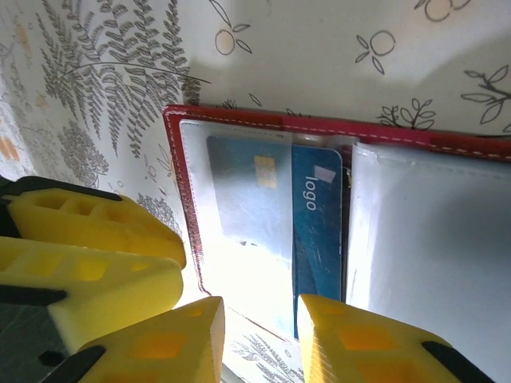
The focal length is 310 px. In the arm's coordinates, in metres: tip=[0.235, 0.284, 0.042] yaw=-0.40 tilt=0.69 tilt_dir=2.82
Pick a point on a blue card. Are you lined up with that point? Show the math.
Blue card: at (317, 231)
Where the gripper would land if lowered vertically: (312, 258)
Gap right in the image ≈ 0.001 m
Gap up in the image ≈ 0.013 m
Image right, in the arm's axes = (cos(yaw), sin(yaw)) = (cos(-0.40), sin(-0.40)) = (0.921, -0.389)
Image up, in the arm's axes = (-sin(yaw), cos(yaw)) = (0.389, 0.921)
Move = gap right · image right + gap up · image up = 0.001 · (0.921, -0.389) + 0.013 · (0.389, 0.921) = (0.006, 0.012) m
New position = tip + move = (0.235, 0.284) + (0.006, 0.012) = (0.241, 0.296) m
Distance to move = √(0.006² + 0.012²) = 0.013 m
Lined up (within 0.02 m)? 0.013 < 0.02, so yes
